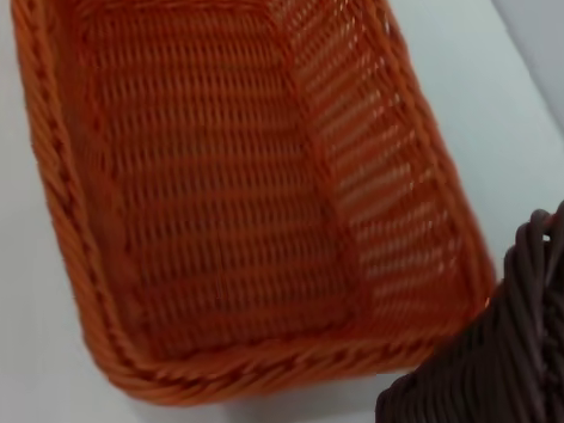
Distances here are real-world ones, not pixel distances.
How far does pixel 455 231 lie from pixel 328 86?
132 millimetres

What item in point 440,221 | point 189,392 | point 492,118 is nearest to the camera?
point 189,392

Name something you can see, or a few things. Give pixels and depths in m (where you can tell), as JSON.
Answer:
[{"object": "brown basket", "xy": [539, 382]}, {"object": "orange basket", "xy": [241, 154], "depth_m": 0.435}]

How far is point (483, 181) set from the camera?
52.6 centimetres

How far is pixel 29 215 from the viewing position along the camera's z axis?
0.38 m

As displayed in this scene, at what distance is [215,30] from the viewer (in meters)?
0.47

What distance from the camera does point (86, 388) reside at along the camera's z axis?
0.36 metres

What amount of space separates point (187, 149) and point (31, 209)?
9.2cm

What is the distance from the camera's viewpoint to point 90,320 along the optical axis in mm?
291

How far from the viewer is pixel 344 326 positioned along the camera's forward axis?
0.41m

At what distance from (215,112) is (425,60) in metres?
0.20

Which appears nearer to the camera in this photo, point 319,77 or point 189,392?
point 189,392

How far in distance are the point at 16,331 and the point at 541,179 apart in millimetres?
389

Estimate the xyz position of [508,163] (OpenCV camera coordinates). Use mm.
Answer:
(172, -37, 544)

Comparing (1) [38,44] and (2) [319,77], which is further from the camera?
(2) [319,77]

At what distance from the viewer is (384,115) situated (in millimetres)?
426

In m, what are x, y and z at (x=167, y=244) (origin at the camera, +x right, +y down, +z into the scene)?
(-0.061, 0.018, 0.392)

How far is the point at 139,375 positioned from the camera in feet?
0.92
